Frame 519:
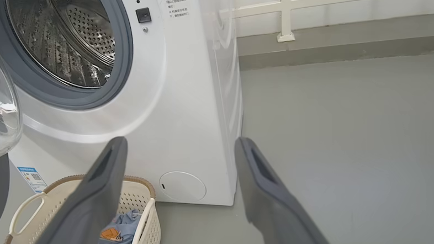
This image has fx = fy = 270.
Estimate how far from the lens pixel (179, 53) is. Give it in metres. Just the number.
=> 0.393
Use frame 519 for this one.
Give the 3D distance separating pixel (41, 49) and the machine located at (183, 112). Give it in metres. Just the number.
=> 0.471
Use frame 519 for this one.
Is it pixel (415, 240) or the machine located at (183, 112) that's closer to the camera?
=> machine located at (183, 112)
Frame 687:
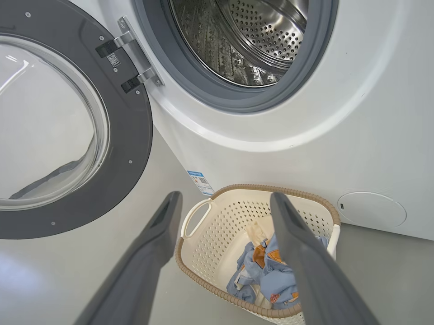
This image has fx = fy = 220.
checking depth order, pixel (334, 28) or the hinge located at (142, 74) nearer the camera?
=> pixel (334, 28)
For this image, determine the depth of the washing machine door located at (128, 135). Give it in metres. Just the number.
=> 0.443
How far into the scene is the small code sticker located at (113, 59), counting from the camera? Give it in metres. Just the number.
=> 0.394
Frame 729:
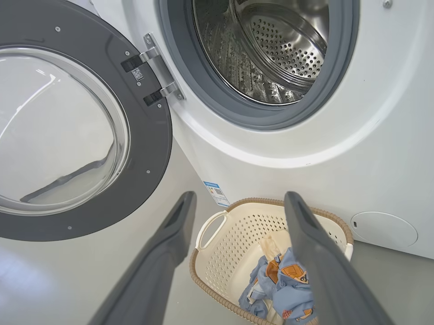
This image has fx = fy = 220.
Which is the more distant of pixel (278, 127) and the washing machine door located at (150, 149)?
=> washing machine door located at (150, 149)
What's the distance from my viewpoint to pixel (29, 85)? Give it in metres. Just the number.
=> 0.366
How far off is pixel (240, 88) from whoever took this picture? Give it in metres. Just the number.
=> 0.591
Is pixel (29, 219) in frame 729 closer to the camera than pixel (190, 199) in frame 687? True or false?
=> true
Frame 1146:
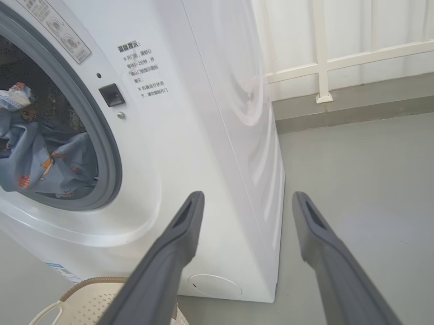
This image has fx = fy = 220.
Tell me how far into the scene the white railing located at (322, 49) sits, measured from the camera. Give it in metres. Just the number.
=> 0.768
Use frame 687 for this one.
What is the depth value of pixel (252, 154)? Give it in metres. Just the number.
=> 0.424
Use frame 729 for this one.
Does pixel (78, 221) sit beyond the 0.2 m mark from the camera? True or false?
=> true
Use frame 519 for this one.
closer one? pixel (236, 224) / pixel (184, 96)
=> pixel (184, 96)
